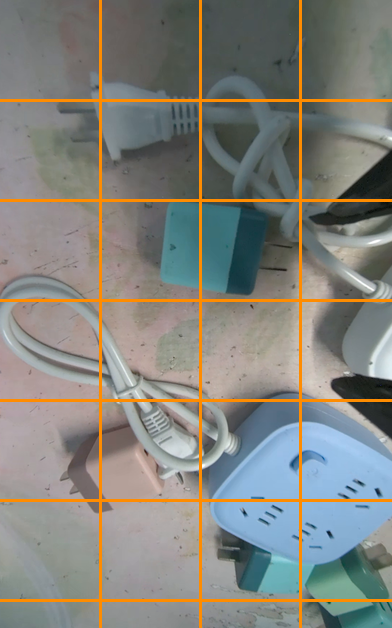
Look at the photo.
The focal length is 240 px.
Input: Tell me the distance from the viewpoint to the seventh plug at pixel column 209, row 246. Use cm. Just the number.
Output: 11.4
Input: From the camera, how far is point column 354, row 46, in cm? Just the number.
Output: 10.9
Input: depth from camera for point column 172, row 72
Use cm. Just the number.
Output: 11.4
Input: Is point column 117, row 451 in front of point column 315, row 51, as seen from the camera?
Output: no
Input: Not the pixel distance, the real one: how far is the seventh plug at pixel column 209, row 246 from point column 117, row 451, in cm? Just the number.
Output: 13.7
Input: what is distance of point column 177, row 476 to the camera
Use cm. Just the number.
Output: 19.3
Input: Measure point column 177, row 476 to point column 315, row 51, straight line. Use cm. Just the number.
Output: 27.4
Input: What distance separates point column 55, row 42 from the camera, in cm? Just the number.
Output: 11.2
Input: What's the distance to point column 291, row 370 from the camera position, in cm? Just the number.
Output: 16.2
